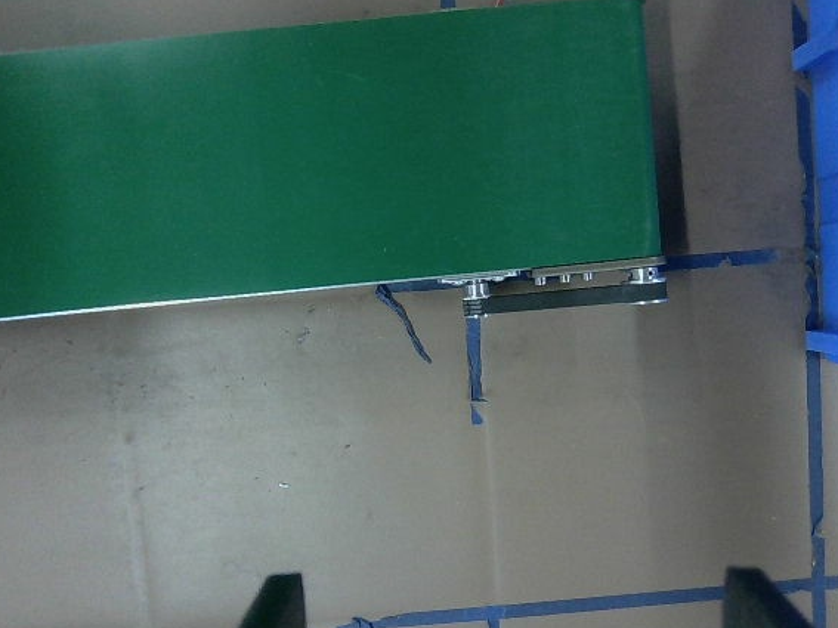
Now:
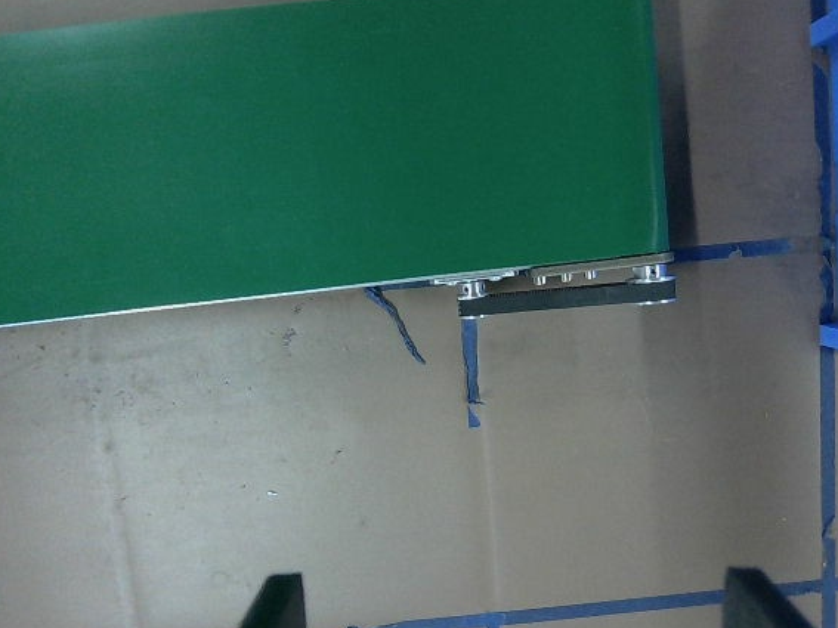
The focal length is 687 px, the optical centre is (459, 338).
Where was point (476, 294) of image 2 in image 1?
[481, 295]
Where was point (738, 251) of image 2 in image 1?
[727, 261]
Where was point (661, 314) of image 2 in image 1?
[654, 316]
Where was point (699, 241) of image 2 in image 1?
[690, 250]
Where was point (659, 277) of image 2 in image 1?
[652, 278]
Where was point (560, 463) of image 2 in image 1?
[559, 460]
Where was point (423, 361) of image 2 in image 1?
[429, 360]
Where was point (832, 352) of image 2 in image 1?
[818, 356]
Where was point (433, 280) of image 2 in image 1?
[440, 279]
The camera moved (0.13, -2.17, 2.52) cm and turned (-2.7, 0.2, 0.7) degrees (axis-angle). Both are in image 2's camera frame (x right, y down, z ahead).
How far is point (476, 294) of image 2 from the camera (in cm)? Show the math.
In image 1: (481, 295)
Lens distortion: small
Corrected for the turn = (481, 295) rotated by (2.7, -0.2, -0.7) degrees = (478, 262)
Disparity in y = 262 - 294 = -32 px
Pixels from centre = 262 - 338 = -76 px
Depth = (focal length · move down - pixels from centre · move ahead) / disparity = (687 · (-2.17) - (-76) · 2.52) / (-32) = (-1490.79 - (-191.52)) / (-32) = -1299.27 / (-32) = 40.6 cm
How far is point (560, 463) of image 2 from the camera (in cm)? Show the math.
In image 1: (559, 460)
Lens distortion: small
Corrected for the turn = (559, 460) rotated by (2.7, -0.2, -0.7) degrees = (557, 426)
Disparity in y = 426 - 463 = -37 px
Pixels from centre = 426 - 338 = 88 px
Depth = (focal length · move down - pixels from centre · move ahead) / disparity = (687 · (-2.17) - 88 · 2.52) / (-37) = (-1490.79 - 221.76) / (-37) = -1712.55 / (-37) = 46.3 cm
